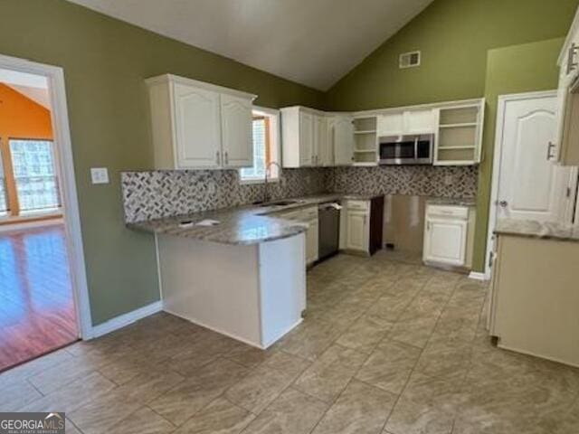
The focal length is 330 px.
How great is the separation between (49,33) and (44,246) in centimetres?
476

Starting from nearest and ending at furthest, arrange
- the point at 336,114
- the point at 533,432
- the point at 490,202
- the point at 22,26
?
the point at 533,432 → the point at 22,26 → the point at 490,202 → the point at 336,114

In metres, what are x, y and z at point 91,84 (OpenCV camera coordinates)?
(-1.60, -1.07, 2.64)

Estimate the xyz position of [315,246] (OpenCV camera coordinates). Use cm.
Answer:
(35, 40, 449)

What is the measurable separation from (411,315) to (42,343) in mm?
3212

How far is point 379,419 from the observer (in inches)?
72.2

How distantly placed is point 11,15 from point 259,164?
2.92 m

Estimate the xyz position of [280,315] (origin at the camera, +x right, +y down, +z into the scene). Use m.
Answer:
(-0.08, 0.81, 2.71)

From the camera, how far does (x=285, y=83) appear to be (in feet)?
15.8

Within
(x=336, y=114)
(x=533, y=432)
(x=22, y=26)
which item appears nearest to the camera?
(x=533, y=432)

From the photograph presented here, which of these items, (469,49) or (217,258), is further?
(469,49)

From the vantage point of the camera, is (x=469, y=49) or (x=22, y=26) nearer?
(x=22, y=26)

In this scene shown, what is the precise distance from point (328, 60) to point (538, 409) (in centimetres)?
464

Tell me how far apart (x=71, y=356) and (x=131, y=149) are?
1.75 meters

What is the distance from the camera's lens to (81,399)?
2.04m

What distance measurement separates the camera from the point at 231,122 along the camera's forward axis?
3391 millimetres

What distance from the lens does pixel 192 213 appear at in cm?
352

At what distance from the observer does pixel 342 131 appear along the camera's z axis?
16.7 ft

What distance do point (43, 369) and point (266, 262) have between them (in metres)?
1.76

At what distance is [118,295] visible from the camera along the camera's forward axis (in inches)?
116

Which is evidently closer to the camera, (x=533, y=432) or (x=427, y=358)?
(x=533, y=432)

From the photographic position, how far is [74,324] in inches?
118

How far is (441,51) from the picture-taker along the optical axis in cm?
461
